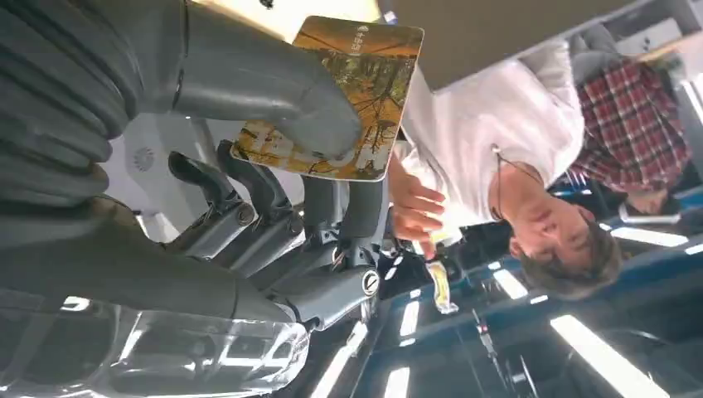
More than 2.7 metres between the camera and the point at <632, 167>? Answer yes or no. no
